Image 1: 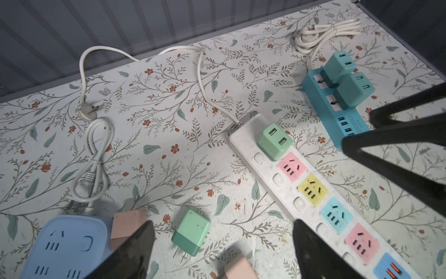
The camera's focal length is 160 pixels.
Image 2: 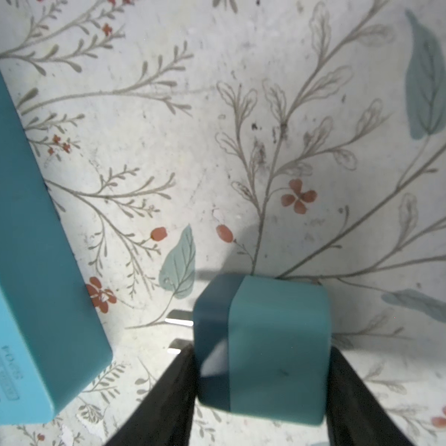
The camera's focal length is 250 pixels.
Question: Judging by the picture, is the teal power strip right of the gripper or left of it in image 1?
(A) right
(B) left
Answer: A

